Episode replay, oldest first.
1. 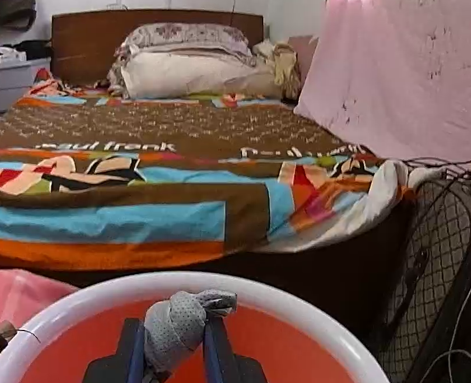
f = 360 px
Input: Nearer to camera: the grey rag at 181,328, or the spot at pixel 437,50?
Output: The grey rag at 181,328
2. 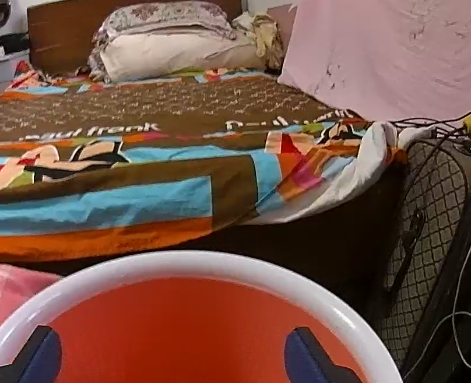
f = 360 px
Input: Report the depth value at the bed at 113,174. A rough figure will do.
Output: 0.5 meters
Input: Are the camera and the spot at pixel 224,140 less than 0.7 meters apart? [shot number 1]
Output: No
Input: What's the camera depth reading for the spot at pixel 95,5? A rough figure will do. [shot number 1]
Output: 2.1 meters
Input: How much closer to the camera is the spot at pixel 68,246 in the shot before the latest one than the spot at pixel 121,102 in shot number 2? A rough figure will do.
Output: 0.8 meters
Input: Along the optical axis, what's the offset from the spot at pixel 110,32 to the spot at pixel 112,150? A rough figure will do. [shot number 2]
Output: -1.0 meters
